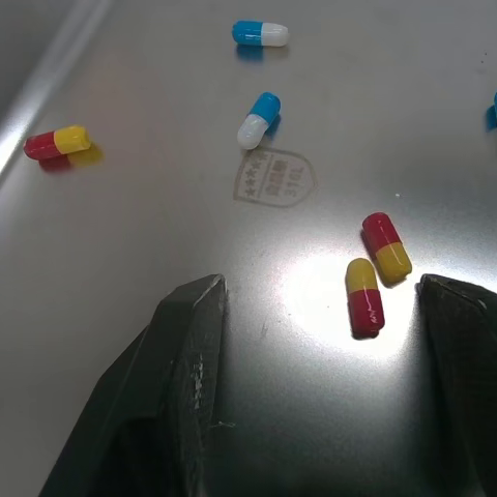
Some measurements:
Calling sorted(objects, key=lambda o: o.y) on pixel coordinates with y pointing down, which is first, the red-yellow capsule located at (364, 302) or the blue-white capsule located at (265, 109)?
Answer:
the blue-white capsule
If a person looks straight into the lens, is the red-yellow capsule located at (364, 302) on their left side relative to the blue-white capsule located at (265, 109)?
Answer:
yes
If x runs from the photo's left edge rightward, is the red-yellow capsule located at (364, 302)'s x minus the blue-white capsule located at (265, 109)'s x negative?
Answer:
no
